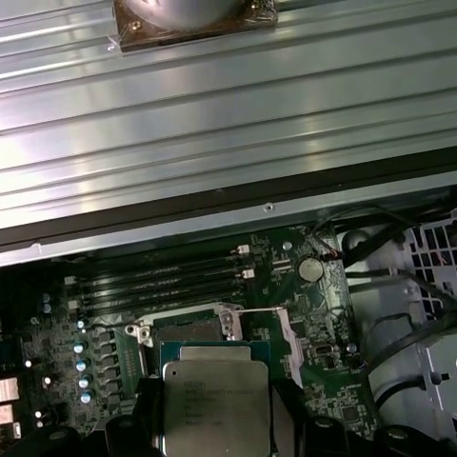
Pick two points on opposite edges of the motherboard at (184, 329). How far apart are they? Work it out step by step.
True size ≈ 28.7 cm
Edge pixels: (22, 328), (355, 332)
Size in the image = sqrt((355 - 22)^2 + (332 - 328)^2) = 333 px
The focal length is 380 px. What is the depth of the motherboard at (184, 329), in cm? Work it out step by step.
Depth = focal length * true size / size in the image = 380 * 28.7 / 333 = 32.8 cm
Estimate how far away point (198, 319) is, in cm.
32.2
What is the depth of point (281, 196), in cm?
18.3
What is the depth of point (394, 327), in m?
0.329
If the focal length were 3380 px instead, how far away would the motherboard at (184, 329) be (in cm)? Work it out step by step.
Depth = focal length * true size / size in the image = 3380 * 28.7 / 333 = 291.3 cm
